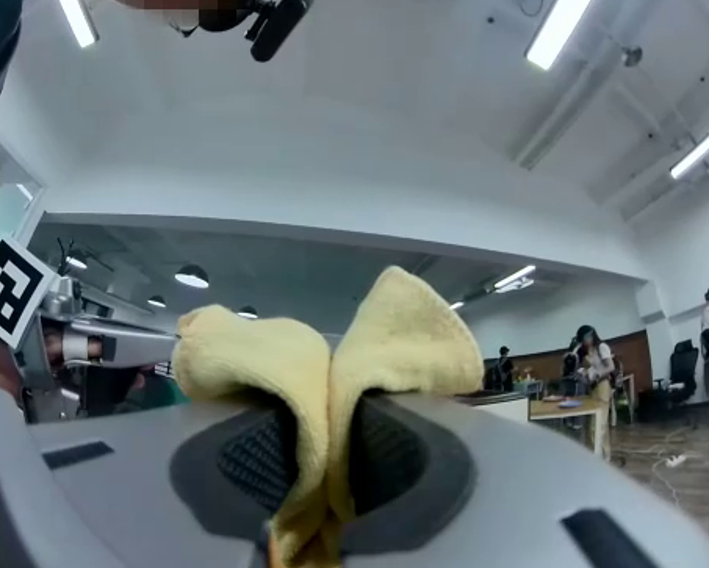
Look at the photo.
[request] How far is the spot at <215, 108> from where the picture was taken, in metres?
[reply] 1.851 metres.
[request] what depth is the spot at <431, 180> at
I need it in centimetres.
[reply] 208.0 centimetres.
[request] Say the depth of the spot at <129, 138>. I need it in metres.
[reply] 1.580 metres.
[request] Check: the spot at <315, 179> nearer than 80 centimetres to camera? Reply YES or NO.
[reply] NO.
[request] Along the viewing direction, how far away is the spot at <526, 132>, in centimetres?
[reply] 226.0 centimetres.
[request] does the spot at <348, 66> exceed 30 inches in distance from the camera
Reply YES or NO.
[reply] YES.
